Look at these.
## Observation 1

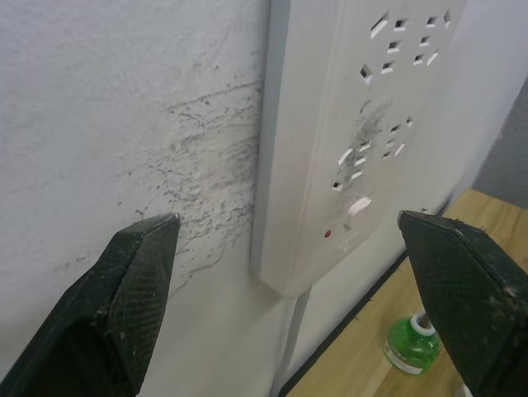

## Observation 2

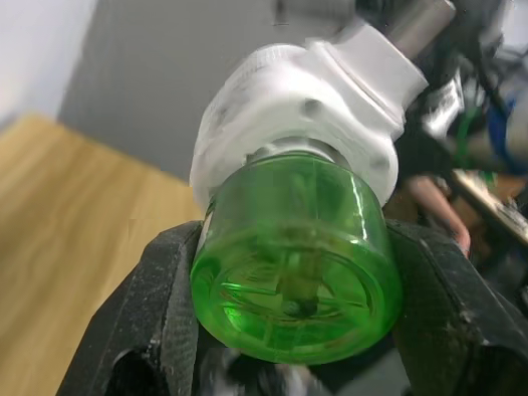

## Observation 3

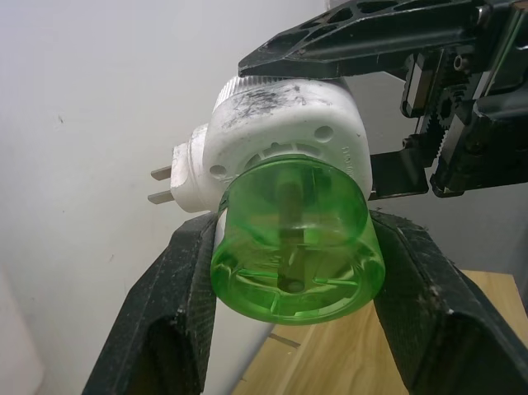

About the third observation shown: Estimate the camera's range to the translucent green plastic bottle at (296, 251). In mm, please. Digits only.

70

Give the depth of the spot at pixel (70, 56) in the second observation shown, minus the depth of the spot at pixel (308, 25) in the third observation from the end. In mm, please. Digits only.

580

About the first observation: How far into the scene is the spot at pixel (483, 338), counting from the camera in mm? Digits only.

64

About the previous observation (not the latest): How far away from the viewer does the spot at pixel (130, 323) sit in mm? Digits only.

61

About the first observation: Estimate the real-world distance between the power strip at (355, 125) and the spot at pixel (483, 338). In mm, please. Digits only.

71

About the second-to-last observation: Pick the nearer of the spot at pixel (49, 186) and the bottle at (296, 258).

bottle at (296, 258)

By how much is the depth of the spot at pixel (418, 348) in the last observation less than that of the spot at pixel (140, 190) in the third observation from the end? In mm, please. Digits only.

30

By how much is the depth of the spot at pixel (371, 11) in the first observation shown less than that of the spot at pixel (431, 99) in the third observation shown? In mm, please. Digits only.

25

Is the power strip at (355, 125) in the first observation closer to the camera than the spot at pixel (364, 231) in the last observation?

No

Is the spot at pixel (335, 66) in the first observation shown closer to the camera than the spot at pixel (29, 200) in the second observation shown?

Yes

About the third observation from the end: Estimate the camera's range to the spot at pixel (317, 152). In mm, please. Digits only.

101

